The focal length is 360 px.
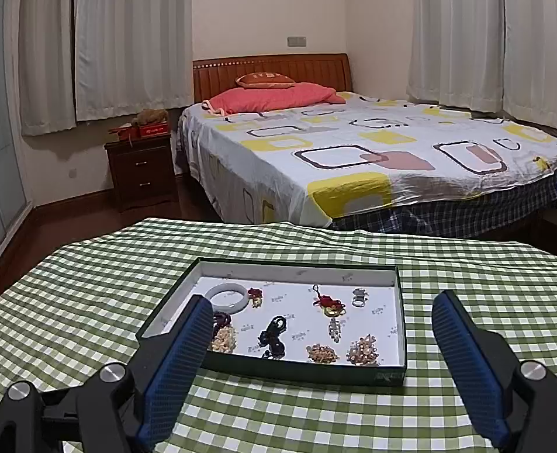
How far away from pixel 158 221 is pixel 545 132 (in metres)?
1.696

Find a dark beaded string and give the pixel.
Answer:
[272,334]

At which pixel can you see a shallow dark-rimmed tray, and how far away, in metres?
(272,370), 0.384 metres

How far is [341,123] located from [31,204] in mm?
2369

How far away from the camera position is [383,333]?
0.444 m

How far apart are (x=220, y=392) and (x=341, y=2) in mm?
3269

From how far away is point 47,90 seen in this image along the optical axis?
2059 mm

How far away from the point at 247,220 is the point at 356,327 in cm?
82.5

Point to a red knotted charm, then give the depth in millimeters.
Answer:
[328,304], 512 millimeters

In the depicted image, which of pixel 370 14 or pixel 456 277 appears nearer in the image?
pixel 456 277

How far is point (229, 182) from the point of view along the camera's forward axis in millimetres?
1381

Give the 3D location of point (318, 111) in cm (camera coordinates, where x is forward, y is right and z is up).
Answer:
(203.5, 22.7, 67.5)

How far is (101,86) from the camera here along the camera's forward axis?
7.229 ft

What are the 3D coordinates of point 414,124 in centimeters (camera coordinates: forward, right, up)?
(153.5, 62.4, 47.5)

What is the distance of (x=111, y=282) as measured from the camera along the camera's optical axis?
612 millimetres

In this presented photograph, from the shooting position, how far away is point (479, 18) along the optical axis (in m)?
1.479

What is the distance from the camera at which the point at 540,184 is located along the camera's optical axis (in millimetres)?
1101

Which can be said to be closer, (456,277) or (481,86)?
(456,277)

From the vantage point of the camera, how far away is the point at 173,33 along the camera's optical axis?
7.437ft

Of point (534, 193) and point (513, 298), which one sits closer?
point (513, 298)

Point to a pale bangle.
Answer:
(227,294)
